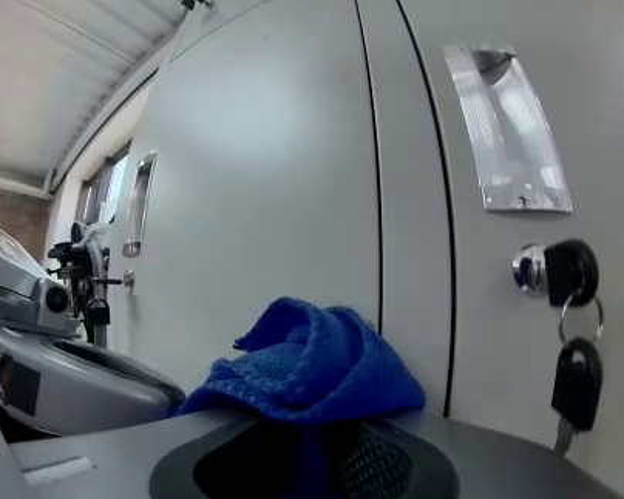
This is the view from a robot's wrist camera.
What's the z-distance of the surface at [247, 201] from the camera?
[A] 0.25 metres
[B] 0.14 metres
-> [B]
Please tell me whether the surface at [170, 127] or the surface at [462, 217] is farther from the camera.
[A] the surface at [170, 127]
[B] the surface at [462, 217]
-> [A]
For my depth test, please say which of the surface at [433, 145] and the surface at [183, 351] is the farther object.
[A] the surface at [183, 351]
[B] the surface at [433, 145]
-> [A]
